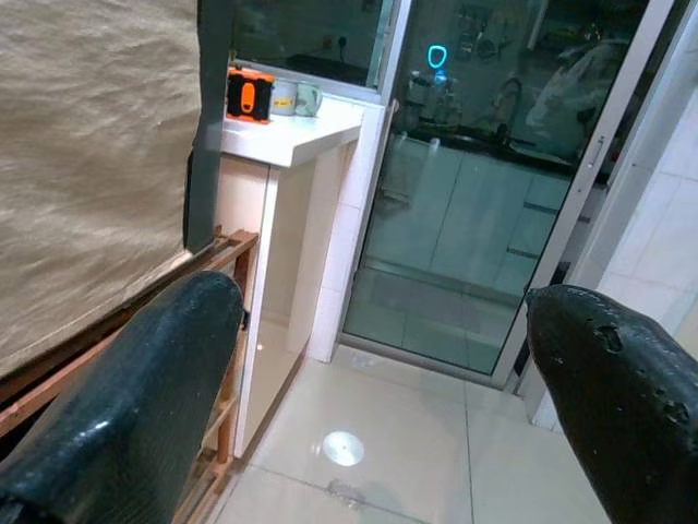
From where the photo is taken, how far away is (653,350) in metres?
0.067

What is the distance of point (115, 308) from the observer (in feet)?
1.396

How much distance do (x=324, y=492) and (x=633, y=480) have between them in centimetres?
101.7

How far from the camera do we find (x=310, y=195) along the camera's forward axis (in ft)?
2.907

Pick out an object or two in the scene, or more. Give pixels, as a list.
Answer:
- white counter [296,131]

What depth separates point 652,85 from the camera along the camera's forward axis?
101.8 centimetres

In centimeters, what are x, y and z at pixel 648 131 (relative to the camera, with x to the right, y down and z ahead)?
(69.8, -29.4, 102.1)

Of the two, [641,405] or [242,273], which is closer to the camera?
[641,405]

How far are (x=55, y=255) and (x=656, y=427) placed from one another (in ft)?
1.290

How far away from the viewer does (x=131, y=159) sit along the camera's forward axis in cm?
39.5

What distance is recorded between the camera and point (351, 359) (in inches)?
54.50

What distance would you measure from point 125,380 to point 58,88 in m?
0.330

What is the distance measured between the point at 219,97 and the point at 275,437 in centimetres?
82.1

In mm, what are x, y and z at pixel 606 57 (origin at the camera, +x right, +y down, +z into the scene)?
(608, -473, 1034)

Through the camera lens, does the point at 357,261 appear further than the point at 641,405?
Yes

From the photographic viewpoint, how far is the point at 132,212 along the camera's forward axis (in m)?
0.420

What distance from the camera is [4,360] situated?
32.1cm

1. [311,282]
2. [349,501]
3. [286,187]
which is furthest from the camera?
[311,282]
